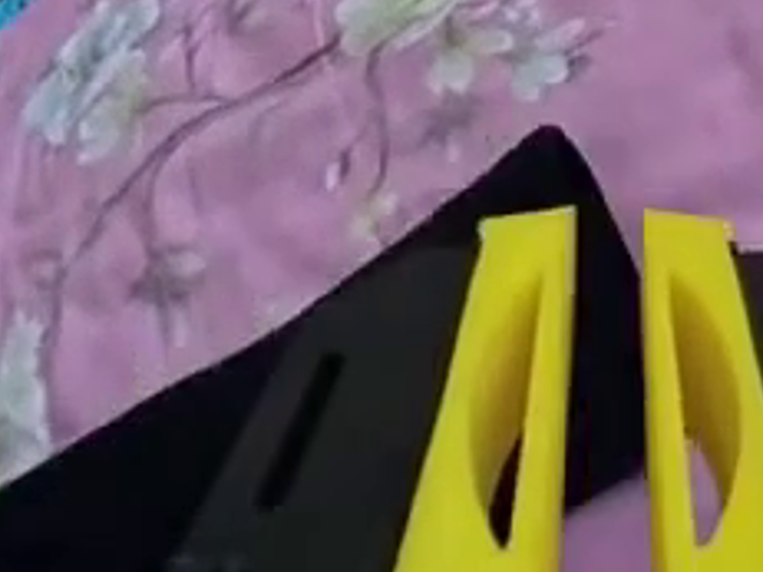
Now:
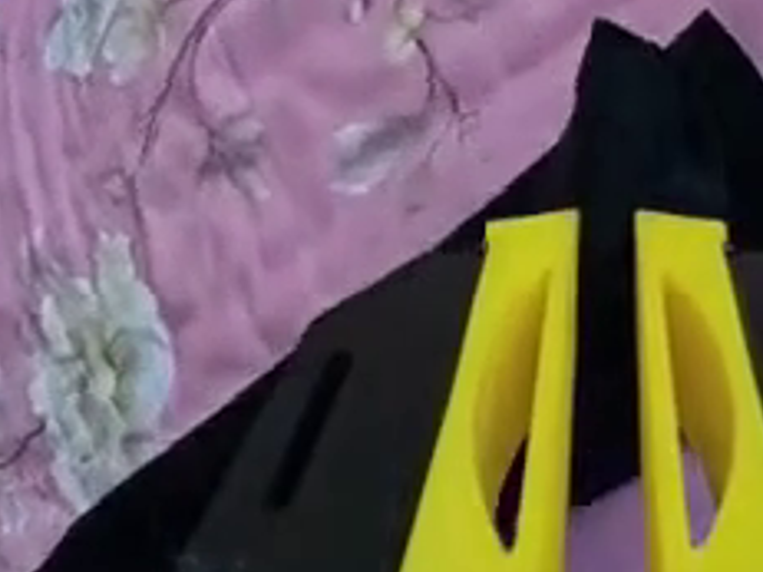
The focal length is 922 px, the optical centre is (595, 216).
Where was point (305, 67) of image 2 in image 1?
[263, 220]
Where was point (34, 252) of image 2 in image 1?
out of view
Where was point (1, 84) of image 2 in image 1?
out of view
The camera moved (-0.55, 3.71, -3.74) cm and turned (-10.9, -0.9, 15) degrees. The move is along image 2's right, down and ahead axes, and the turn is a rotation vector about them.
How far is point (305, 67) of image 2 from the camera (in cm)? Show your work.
Same point in image 1: (263, 220)
Lens distortion: too large to triangulate
Depth ≈ 42.8 cm
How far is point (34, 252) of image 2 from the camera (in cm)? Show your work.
Same point in image 1: out of view, so can't triangulate
Depth ≈ 56.1 cm
